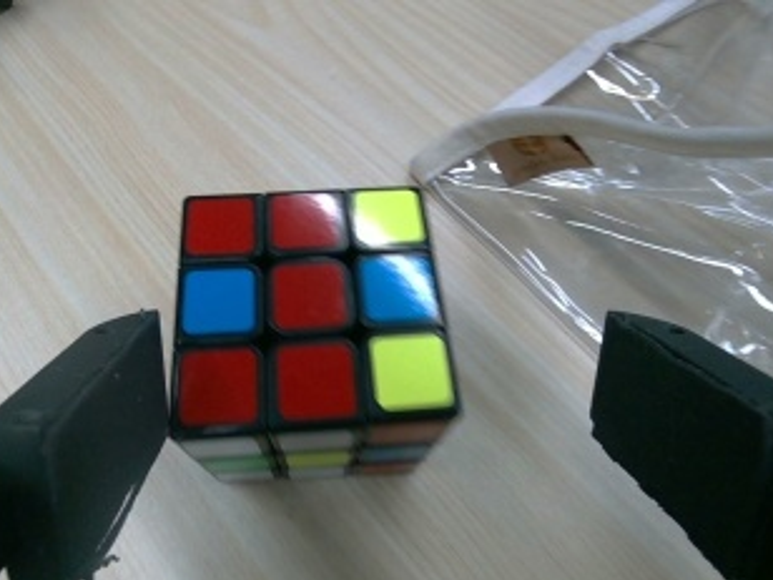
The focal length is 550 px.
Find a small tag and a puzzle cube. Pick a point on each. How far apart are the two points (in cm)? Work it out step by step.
Small tag: pixel (530, 156), depth ≈ 17.8 cm
Puzzle cube: pixel (312, 380), depth ≈ 10.6 cm
Offset in the image plane ≈ 9.3 cm
Depth offset = 17.8 − 10.6 = 7.2 cm
Distance = √(offset in the image plane² + depth offset²) = √(9.3² + 7.2²) = 11.8 cm
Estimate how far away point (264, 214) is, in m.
0.124
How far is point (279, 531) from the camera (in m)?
0.147
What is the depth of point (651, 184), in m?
0.202
